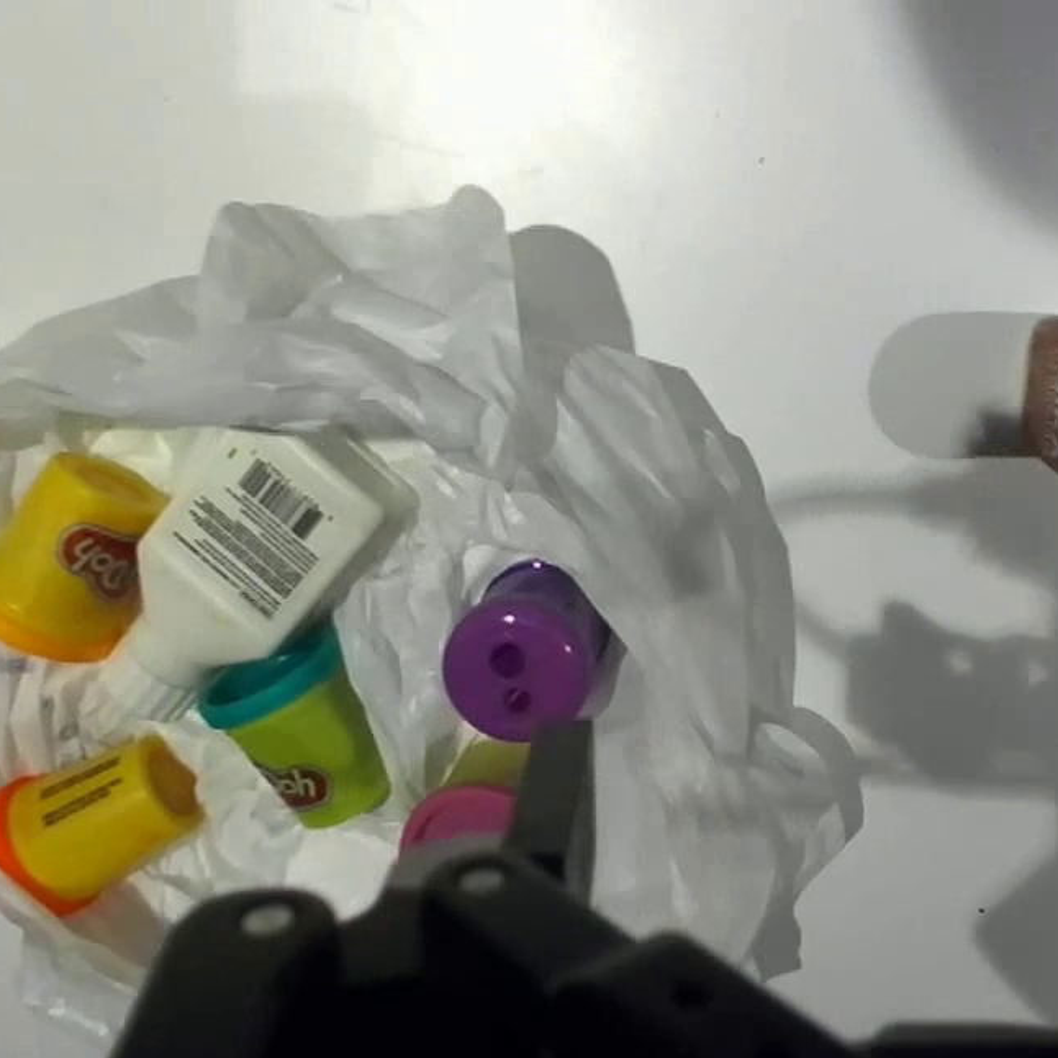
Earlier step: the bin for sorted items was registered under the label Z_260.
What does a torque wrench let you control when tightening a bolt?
How much twisting force is applied
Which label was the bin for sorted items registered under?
The bin for sorted items was registered under the label Z_260.
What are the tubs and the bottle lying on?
A crumpled white plastic bag
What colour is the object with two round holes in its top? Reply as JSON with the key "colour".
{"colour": "purple"}
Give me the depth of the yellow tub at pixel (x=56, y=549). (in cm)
37.9
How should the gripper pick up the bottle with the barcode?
Grip gently across its narrower sides
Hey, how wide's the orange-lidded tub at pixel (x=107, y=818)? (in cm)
4.3
